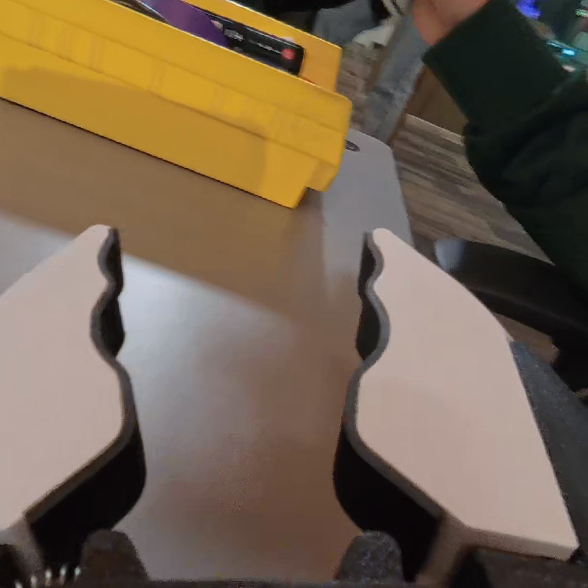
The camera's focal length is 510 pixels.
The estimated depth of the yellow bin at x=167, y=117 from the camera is 38 cm.
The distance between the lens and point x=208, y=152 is 40 cm.
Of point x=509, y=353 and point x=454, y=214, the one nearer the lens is point x=509, y=353.
